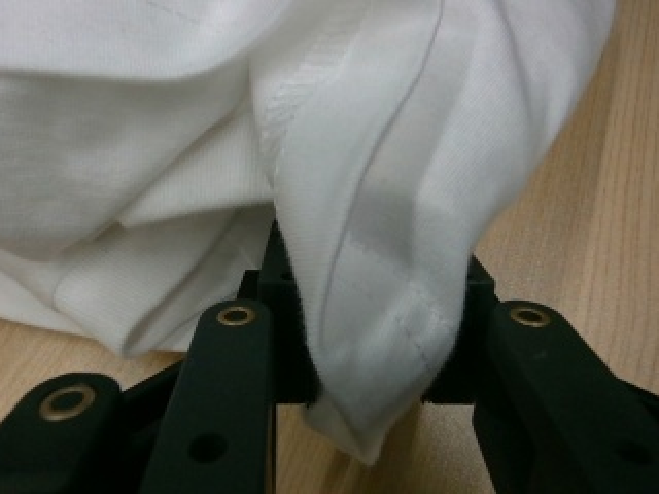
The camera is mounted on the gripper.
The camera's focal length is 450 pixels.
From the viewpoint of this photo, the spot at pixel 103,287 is 4 inches away.
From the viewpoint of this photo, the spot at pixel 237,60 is 3 inches away.
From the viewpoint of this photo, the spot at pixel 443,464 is 4 inches away.
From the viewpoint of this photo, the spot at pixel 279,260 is 3 inches away.
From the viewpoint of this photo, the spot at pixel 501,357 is 3 inches away.
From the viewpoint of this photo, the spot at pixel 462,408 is 4 inches away.
